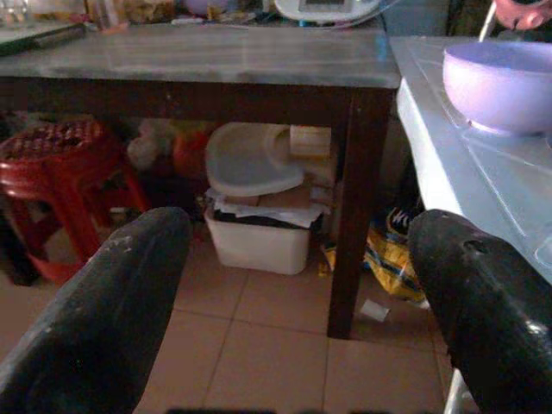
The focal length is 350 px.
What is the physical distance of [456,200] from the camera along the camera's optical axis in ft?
0.809

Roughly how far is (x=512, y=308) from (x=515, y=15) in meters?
0.831

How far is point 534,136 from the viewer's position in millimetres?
318

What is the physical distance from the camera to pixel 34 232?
1037 millimetres

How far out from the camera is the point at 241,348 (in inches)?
36.22

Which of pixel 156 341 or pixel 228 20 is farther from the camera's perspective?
pixel 228 20

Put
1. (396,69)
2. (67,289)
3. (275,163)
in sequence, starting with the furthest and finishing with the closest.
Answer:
(275,163), (396,69), (67,289)

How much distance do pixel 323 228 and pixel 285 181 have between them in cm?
17.6

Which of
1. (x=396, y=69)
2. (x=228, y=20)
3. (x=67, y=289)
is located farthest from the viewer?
(x=228, y=20)

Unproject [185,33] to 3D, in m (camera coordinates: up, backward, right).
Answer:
(0.396, -0.806, -0.216)

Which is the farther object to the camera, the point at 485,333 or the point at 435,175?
the point at 435,175

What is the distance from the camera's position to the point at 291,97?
558 millimetres

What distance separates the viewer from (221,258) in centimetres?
112.3

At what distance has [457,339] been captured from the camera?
7.6 centimetres

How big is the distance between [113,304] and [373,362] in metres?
0.943

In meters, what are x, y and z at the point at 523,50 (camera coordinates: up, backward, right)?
(0.162, -0.367, 0.254)

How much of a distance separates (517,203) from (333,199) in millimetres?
780

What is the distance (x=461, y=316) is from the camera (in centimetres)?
7.5

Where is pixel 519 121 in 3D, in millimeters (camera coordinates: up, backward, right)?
(72, -301, 205)

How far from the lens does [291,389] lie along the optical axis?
84.0 centimetres

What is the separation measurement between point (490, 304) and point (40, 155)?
104.4 centimetres

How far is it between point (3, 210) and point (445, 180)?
1178 millimetres

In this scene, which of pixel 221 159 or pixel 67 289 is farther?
pixel 221 159
